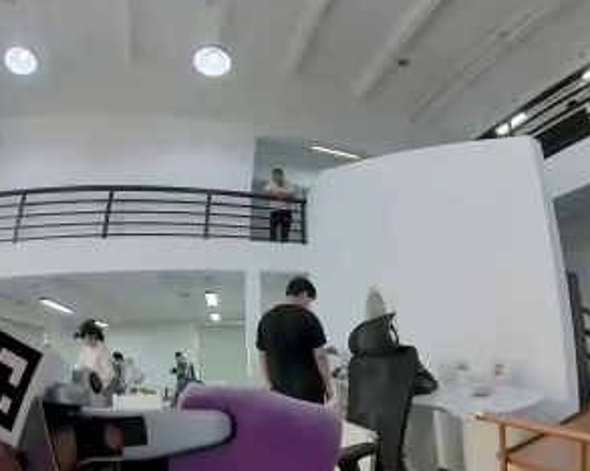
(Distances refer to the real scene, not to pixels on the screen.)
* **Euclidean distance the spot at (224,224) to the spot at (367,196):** 9 ft.
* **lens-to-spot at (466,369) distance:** 4 ft.
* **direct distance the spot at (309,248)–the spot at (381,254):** 7 ft.
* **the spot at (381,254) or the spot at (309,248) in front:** The spot at (381,254).
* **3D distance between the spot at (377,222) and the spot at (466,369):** 6 ft.
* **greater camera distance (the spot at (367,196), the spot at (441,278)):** The spot at (367,196).
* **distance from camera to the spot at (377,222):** 9 ft.
